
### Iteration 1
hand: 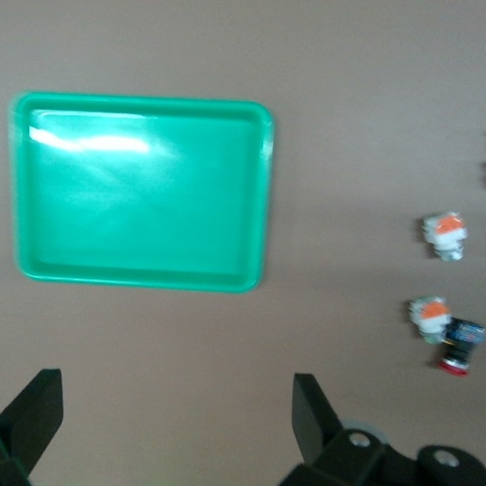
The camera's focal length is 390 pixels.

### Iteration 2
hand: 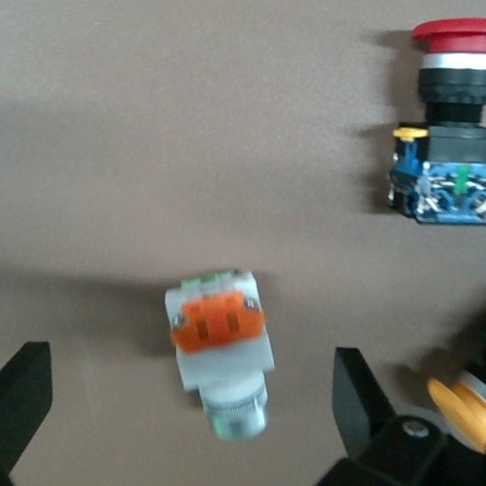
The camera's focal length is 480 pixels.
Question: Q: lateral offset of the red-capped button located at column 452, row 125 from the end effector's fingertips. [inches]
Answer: 3.8 inches right

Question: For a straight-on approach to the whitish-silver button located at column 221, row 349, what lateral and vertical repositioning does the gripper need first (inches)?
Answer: 0.4 inches right, 0.0 inches up

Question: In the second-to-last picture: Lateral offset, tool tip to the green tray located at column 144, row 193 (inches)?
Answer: 2.8 inches left

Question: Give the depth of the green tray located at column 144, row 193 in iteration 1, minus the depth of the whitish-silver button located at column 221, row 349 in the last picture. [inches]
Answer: 14.2 inches

